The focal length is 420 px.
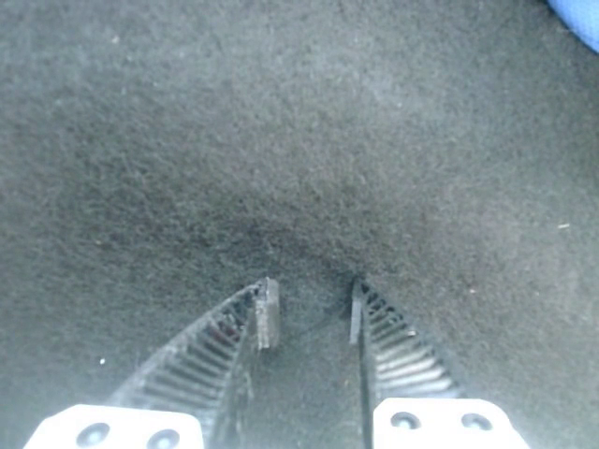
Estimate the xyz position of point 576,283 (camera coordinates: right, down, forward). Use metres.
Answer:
(0.069, 0.016, 0.104)

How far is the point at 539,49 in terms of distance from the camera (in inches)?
3.94

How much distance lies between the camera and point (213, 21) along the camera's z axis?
0.10 metres

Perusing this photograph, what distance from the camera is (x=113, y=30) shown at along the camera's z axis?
0.367 ft

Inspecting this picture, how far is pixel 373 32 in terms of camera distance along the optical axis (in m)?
0.10

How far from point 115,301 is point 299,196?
0.06 m

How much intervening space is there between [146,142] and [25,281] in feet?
0.14

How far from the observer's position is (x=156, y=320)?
11.2cm

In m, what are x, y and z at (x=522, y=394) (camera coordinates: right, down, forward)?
(0.062, 0.048, 0.115)

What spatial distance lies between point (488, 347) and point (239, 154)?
83 millimetres

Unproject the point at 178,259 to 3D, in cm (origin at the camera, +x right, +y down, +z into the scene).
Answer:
(-2.8, 1.0, 10.2)

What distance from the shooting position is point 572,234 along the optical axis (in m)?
0.10

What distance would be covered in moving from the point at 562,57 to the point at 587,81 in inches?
0.61

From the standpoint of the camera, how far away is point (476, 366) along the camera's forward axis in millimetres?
115

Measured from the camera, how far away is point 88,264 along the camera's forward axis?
10.5cm

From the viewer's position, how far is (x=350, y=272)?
10.1 centimetres

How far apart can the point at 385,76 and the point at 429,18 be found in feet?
0.06
